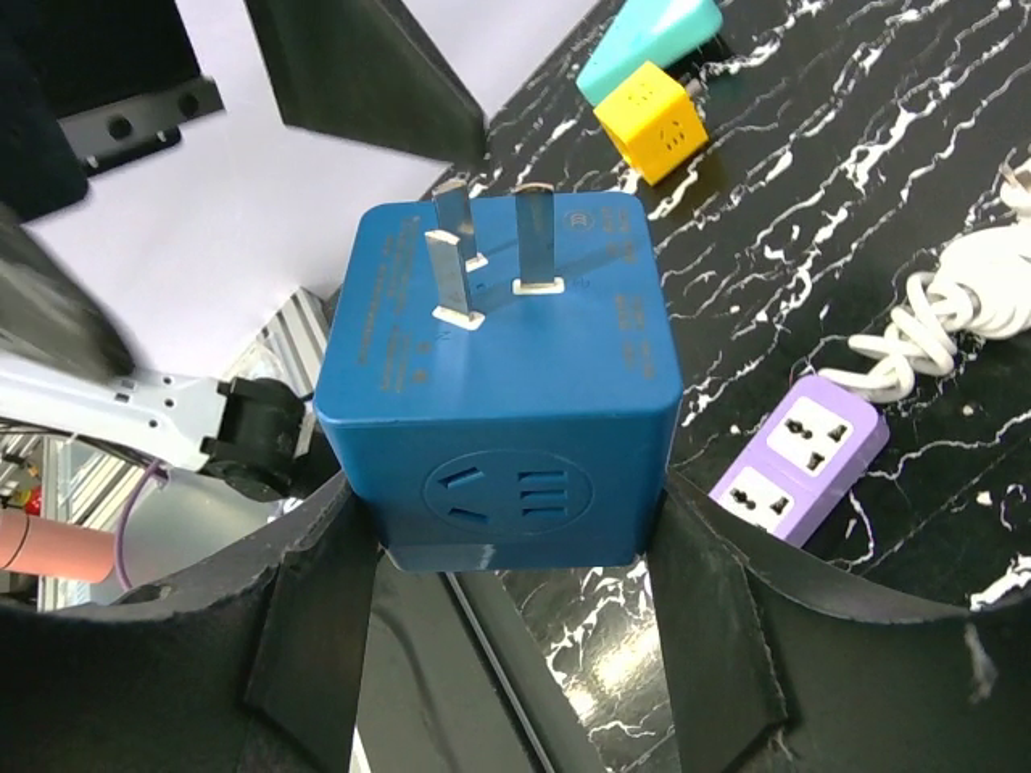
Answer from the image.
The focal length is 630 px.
Prompt: If a background remover erased everything farther away than the nearer of the blue socket block at 653,31 and the adapter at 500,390, would the blue socket block at 653,31 survive?
(a) yes (b) no
Response: b

Prompt: If the box drawn around the blue socket block at 653,31 is expanded until it covers the purple power strip too, which vertical edge of the box stays where it was, the right or left one?
(a) left (b) right
Response: a

Prompt: To move the purple power strip to the centre of the picture, should it be slid left or right?
(a) right (b) left
Response: b

